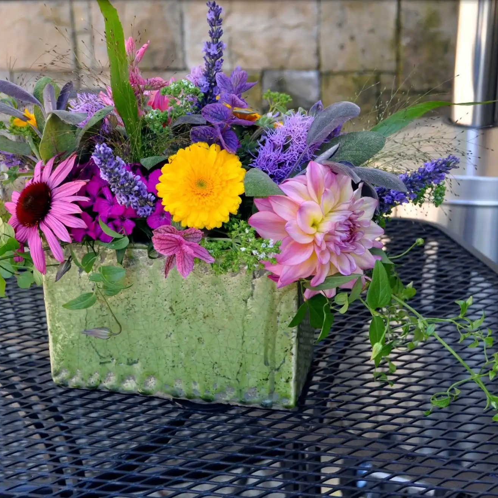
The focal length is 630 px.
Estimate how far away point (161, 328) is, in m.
0.72
